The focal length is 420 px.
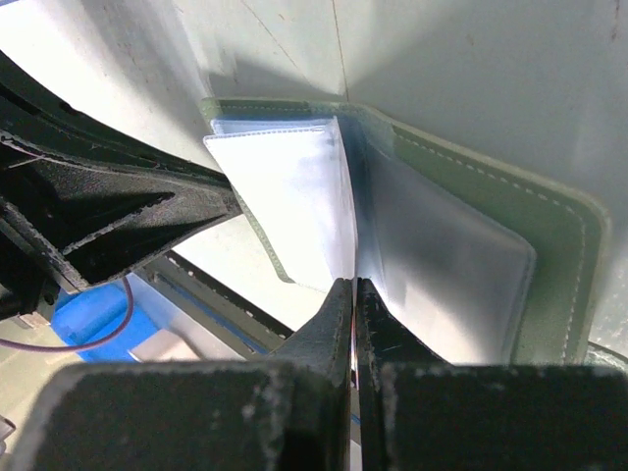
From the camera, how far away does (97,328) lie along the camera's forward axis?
2.471ft

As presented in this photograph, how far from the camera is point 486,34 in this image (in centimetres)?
8.9

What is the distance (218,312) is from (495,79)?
1.186 ft

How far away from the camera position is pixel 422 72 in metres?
0.106

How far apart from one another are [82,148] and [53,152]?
12 millimetres

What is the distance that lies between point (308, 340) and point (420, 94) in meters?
0.069

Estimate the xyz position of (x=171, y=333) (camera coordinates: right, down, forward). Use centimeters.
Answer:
(-22.0, 15.2, 68.0)

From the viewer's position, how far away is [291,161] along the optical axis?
15.3 cm

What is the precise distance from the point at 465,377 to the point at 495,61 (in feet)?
0.270

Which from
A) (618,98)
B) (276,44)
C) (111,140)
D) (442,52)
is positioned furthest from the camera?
(111,140)

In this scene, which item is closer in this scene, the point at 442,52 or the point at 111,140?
the point at 442,52

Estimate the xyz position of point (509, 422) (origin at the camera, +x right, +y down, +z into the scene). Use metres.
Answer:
(0.015, 0.014, 0.030)

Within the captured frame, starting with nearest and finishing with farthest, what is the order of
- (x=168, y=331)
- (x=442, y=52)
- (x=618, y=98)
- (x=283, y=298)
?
(x=618, y=98)
(x=442, y=52)
(x=283, y=298)
(x=168, y=331)

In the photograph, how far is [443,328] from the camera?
16.5 cm

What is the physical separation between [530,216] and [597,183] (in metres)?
0.020

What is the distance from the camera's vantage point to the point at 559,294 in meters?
0.118

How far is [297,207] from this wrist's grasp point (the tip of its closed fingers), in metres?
0.042

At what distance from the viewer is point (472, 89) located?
0.099 metres

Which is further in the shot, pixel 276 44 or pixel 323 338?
pixel 276 44

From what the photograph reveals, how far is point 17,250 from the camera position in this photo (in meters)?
0.180

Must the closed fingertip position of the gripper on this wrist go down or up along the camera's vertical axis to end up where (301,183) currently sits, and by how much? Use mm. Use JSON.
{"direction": "up", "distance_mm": 37}

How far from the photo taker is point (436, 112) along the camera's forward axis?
110 millimetres

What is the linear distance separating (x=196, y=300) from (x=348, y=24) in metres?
0.369

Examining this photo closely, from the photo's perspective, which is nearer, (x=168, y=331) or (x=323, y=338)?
(x=323, y=338)

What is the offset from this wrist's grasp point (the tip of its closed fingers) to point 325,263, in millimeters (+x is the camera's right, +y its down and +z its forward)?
(-9, -5, 40)

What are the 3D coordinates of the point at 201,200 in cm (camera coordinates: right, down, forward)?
(-5.0, -1.6, 19.7)

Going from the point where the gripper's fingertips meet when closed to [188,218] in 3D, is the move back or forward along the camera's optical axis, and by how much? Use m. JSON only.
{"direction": "forward", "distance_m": 0.054}
